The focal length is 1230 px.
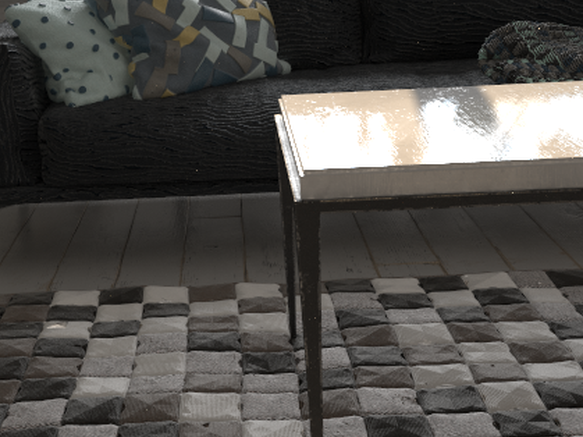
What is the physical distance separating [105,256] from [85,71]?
0.48 meters

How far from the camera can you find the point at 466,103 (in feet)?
7.46

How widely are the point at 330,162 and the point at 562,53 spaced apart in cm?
155

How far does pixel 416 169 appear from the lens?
1.79 metres

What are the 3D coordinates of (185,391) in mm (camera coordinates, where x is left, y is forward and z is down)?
(193, 2295, 308)

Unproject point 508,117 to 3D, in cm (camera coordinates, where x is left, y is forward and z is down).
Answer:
(-37, 212, -17)

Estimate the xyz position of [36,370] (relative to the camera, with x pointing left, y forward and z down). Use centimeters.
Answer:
(49, 240, 29)

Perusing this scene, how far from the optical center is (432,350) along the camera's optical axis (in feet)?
8.13

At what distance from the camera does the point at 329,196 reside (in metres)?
1.78

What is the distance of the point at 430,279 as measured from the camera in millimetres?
2906

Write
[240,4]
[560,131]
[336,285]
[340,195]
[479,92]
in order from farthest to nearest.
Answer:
[240,4] → [336,285] → [479,92] → [560,131] → [340,195]

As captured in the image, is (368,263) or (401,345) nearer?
(401,345)

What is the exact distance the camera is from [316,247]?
1.79 m

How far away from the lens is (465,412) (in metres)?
2.20

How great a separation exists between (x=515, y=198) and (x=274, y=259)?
4.68ft

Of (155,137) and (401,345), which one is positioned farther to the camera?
(155,137)

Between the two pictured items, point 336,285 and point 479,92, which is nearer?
point 479,92

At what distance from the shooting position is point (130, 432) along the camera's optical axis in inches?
84.2

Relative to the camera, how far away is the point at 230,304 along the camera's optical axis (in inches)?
109

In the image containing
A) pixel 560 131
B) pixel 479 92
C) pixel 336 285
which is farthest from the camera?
pixel 336 285

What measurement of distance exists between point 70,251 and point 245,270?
498 mm

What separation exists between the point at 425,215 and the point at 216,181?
2.41ft

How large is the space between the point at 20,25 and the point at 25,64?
0.11m
